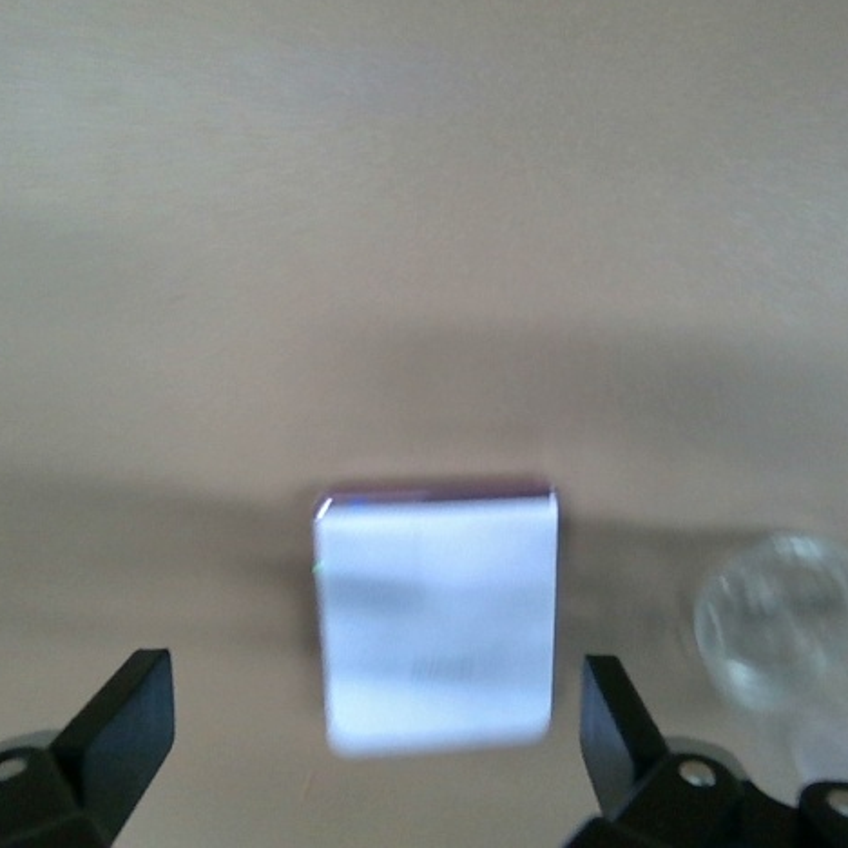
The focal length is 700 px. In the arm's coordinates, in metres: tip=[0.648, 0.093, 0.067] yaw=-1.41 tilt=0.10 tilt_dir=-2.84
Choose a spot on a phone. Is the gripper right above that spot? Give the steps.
Phone: pixel (437, 618)
Spot straight below the gripper: (391, 568)
Gap right in the picture ≈ 0.014 m
Gap up in the picture ≈ -0.019 m
Picture right, in the arm's axes = (cos(yaw), sin(yaw)) = (cos(-1.41), sin(-1.41)) = (0.160, -0.987)
Picture up, in the arm's axes = (-sin(yaw), cos(yaw)) = (0.987, 0.160)
Move = gap right * picture right + gap up * picture up = 0.014 * (0.160, -0.987) + (-0.019) * (0.987, 0.160) = (-0.017, -0.017) m
New position = tip + move = (0.648, 0.093) + (-0.017, -0.017) = (0.631, 0.076) m
Distance to move = sqrt((-0.017)^2 + (-0.017)^2) = 0.024 m
Lined up (within 0.02 m)? 0.024 >= 0.02, so no
